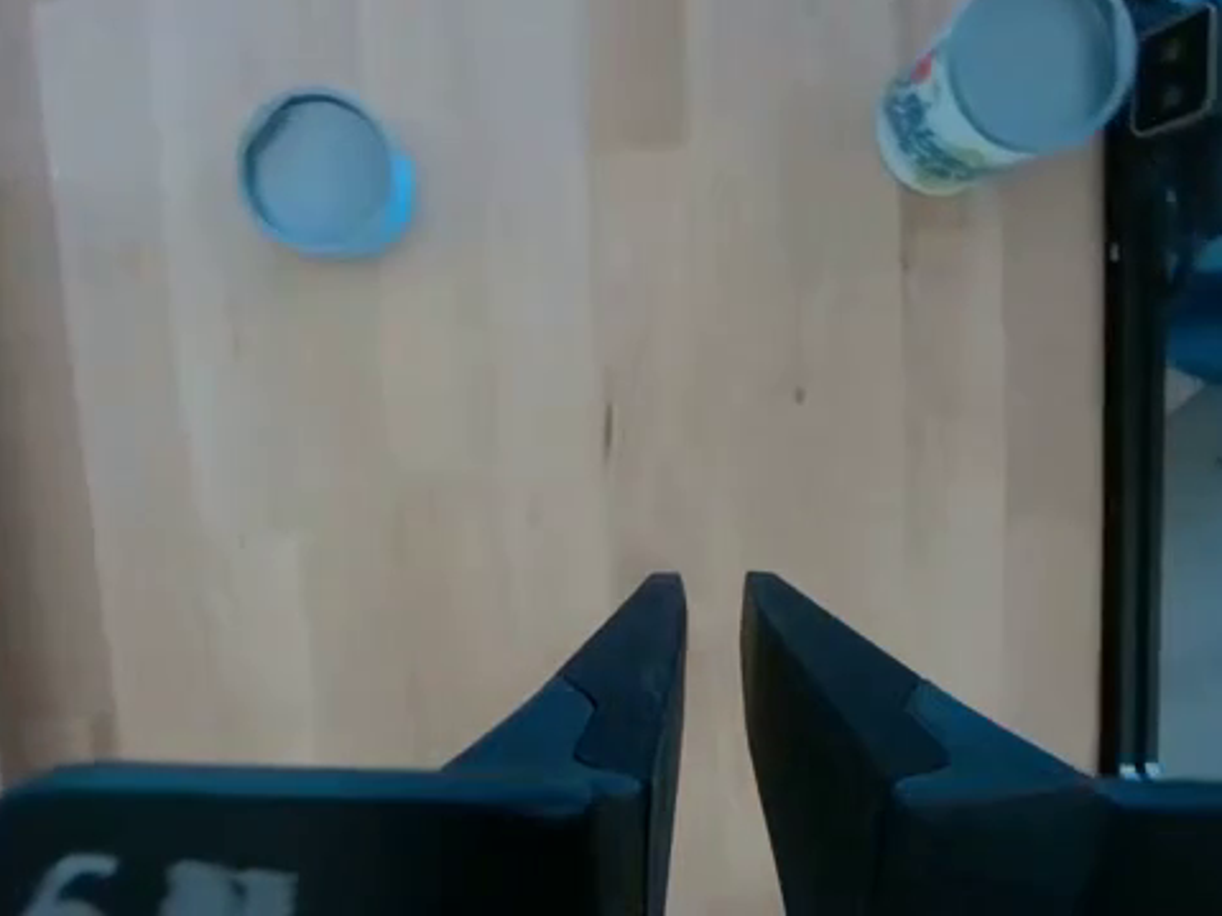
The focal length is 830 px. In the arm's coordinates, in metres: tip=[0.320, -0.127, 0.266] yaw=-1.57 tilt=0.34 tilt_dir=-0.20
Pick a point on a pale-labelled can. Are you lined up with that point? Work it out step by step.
Pale-labelled can: pixel (1008, 90)
Where the gripper would land: (615, 498)
Error right in the picture ~ 0.139 m
Error up in the picture ~ 0.152 m
Picture right, in the arm's axes = (cos(yaw), sin(yaw)) = (cos(-1.57), sin(-1.57)) = (0.001, -1.000)
Picture up, in the arm's axes = (-sin(yaw), cos(yaw)) = (1.000, 0.001)
Move = error right * picture right + error up * picture up = 0.139 * (0.001, -1.000) + 0.152 * (1.000, 0.001) = (0.152, -0.139) m
Goal = tip + move = (0.320, -0.127) + (0.152, -0.139) = (0.472, -0.266) m
Length of the move = sqrt(0.152**2 + (-0.139)**2) = 0.206 m
Lined up (within 0.02 m)? 0.206 >= 0.02, so no
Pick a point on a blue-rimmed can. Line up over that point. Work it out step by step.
Blue-rimmed can: pixel (327, 174)
Where the gripper would land: (615, 498)
Error right in the picture ~ -0.121 m
Error up in the picture ~ 0.137 m
Picture right, in the arm's axes = (cos(yaw), sin(yaw)) = (cos(-1.57), sin(-1.57)) = (0.001, -1.000)
Picture up, in the arm's axes = (-sin(yaw), cos(yaw)) = (1.000, 0.001)
Move = error right * picture right + error up * picture up = -0.121 * (0.001, -1.000) + 0.137 * (1.000, 0.001) = (0.137, 0.121) m
Goal = tip + move = (0.320, -0.127) + (0.137, 0.121) = (0.457, -0.006) m
Length of the move = sqrt(0.137**2 + 0.121**2) = 0.183 m
Lined up before the move (within 0.02 m)? 0.183 >= 0.02, so no
